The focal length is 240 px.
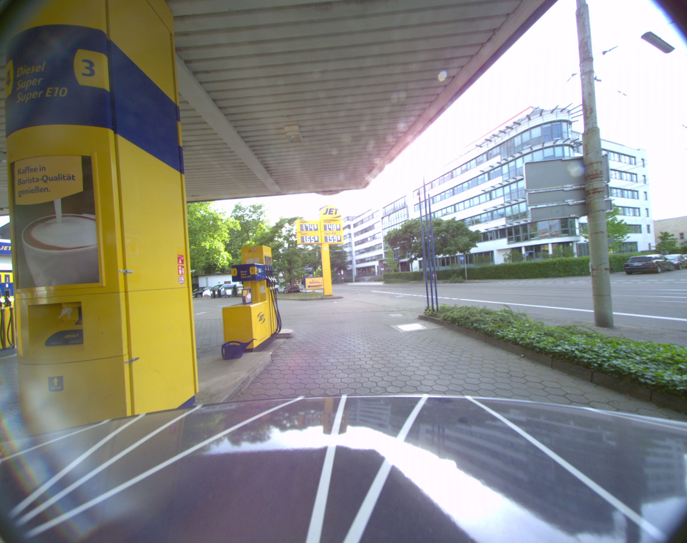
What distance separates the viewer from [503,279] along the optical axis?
92.4 feet

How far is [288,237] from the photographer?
87.3 ft

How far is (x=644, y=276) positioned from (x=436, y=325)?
2471cm

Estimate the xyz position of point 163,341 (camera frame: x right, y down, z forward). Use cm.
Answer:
(-179, 66, 238)

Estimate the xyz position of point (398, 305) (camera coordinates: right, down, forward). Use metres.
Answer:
(3.06, 1.81, 13.82)

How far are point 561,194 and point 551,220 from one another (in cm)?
70

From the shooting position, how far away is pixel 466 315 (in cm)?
690

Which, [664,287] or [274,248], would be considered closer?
[664,287]

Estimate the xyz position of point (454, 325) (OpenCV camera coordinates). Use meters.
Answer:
(2.91, 1.37, 6.42)

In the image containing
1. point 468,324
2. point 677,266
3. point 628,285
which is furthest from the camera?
point 677,266

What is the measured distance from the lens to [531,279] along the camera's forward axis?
25.4m

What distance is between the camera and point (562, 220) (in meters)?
6.24

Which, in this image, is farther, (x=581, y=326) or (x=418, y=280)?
(x=418, y=280)

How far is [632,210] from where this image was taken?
43151mm

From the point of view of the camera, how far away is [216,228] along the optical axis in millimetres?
37004

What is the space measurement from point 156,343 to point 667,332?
10587 millimetres

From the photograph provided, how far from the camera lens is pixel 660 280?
54.0 feet

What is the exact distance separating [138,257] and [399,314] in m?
9.76

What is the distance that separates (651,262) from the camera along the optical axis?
807 inches

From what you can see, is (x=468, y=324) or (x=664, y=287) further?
(x=664, y=287)

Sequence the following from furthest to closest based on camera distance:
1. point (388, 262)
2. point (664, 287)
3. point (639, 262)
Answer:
point (388, 262) > point (639, 262) > point (664, 287)

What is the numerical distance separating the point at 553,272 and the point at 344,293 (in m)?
21.3

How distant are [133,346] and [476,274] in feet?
115
